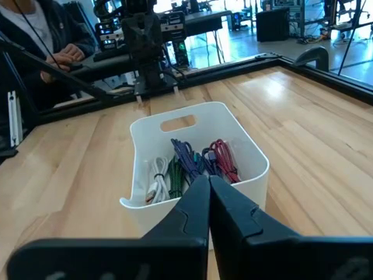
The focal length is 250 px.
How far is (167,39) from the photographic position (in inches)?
21.82

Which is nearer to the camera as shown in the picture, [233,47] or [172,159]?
[172,159]

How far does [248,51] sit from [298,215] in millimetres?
3895

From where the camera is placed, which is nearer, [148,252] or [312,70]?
[148,252]

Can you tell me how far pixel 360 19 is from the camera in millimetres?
3525

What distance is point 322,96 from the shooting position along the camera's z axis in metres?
0.50

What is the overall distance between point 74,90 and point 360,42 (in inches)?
153.22

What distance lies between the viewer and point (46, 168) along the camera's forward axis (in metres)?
0.48

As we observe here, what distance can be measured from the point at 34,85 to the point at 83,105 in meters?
0.18

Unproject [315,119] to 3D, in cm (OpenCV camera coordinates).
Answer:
(22.4, -3.6, 43.6)

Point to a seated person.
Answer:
[25, 39]

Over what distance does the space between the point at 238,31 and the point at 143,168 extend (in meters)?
5.22

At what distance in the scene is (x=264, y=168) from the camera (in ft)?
0.77

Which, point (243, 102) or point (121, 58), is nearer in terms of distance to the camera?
point (243, 102)

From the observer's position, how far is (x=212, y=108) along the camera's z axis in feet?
1.22

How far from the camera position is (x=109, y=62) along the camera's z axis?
42.07 inches

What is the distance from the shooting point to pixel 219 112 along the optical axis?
36.9 centimetres

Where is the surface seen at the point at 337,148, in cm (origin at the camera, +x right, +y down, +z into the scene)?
(21.6, 1.2, 35.7)
